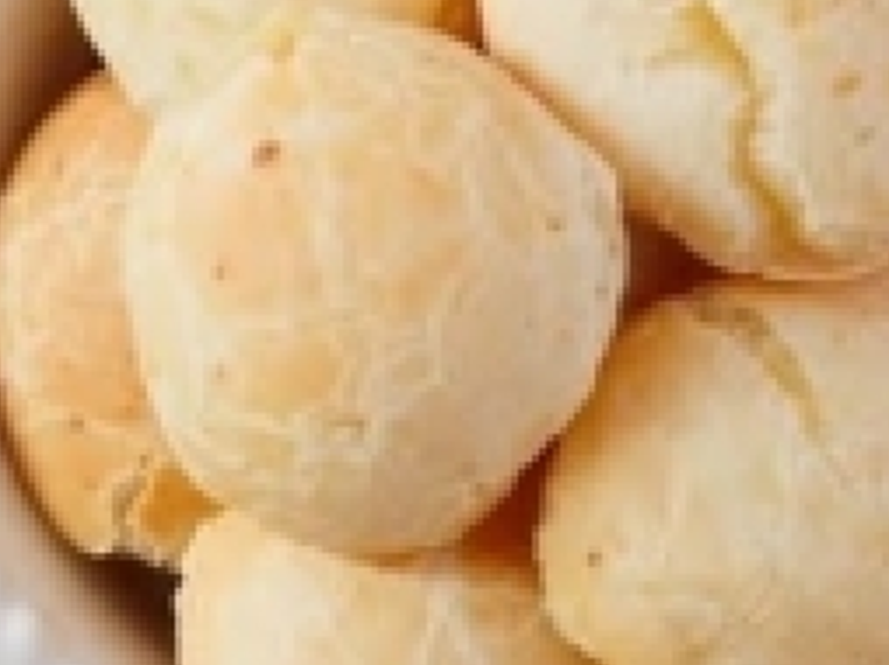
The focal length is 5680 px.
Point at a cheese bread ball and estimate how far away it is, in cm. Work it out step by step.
Location: (369, 281)
Opposite edges: (341, 547), (390, 22)
Span in pixels = √((390 - 341)² + (547 - 22)²) = 527 px
Actual span ≈ 5.4 cm
Depth = focal length · actual span / span in pixels = 5680 · 5.4 / 527 = 58.2 cm
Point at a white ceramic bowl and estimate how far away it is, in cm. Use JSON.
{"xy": [8, 43], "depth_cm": 64.8}
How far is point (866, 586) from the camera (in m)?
0.59
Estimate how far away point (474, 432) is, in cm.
58.4
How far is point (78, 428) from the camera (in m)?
0.63
